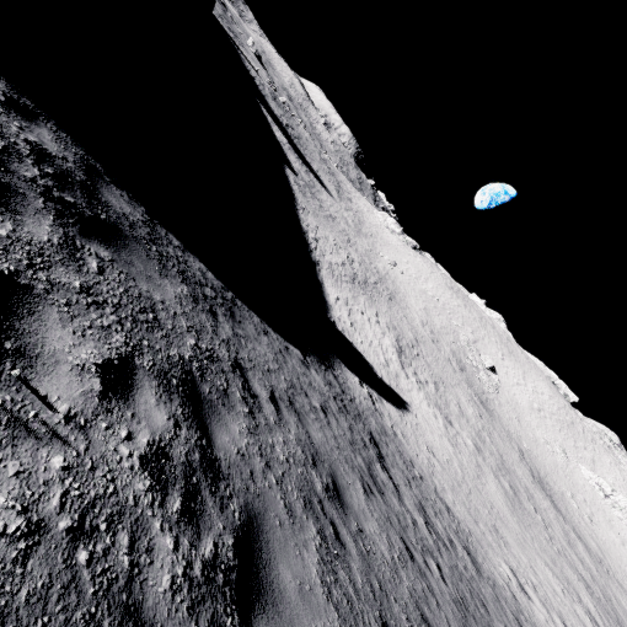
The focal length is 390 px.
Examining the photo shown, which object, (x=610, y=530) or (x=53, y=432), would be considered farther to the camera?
(x=610, y=530)

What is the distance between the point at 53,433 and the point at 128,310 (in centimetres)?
201

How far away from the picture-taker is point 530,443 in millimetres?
54703

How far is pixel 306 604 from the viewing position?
379cm

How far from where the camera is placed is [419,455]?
22499 millimetres

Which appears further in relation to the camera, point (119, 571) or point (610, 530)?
point (610, 530)

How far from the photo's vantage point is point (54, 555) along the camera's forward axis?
194 cm

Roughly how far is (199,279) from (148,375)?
14.8ft

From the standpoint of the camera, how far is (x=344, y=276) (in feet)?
131

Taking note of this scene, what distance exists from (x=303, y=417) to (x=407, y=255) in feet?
244

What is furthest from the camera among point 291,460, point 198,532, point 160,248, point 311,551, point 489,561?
point 489,561

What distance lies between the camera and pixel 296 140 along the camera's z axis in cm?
6933

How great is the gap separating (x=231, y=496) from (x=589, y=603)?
33.7m

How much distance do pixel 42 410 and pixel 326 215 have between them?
169 feet

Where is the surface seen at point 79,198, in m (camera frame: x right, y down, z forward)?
(-3.02, -1.48, 4.80)

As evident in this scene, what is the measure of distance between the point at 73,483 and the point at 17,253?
2.00m

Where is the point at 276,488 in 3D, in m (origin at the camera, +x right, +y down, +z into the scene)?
(-0.47, 2.12, 4.81)

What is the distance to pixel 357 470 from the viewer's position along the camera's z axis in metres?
9.82

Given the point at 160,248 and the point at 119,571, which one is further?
the point at 160,248

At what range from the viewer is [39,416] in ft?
7.67

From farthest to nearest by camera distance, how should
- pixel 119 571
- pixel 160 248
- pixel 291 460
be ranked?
pixel 160 248 > pixel 291 460 > pixel 119 571

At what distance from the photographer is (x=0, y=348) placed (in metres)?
2.37

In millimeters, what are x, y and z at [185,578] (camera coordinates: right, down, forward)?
(-871, 1781, 2631)
